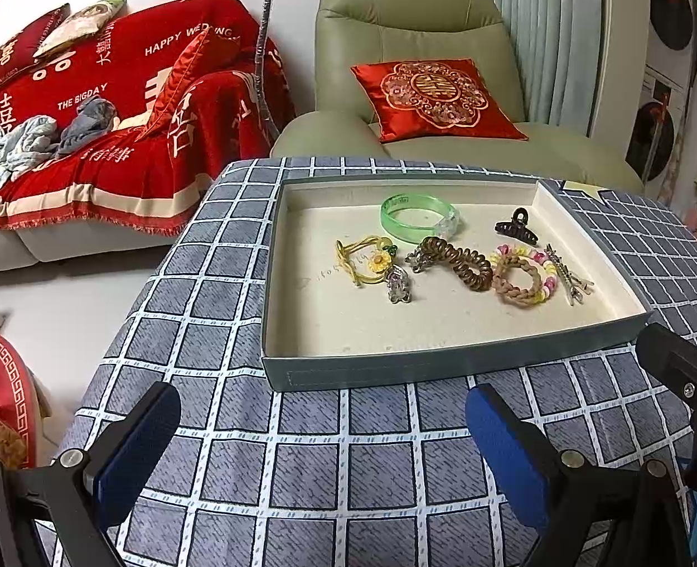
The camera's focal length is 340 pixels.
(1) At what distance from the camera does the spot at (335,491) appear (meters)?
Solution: 0.150
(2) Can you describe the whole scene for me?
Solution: A shallow open box holding small accessories sits on a table covered with a grey checked cloth. Behind the table are a green armchair with an embroidered red cushion and a sofa draped in a red cover with wedding lettering. Some crumpled clothes lie on the sofa, and a front-loading machine is partly visible at the right.
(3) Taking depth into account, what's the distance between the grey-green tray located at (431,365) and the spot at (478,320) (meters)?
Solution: 0.066
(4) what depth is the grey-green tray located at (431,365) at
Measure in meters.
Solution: 0.185
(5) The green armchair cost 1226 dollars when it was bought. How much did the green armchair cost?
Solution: 1226 dollars
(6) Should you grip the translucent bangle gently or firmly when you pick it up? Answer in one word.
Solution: Gently
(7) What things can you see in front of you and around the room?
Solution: I can see a shallow box of hair ties, clips and a green bangle on a checked tablecloth, with a green armchair, a red cushion and a sofa under a red cover behind it.
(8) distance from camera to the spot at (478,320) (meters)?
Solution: 0.229
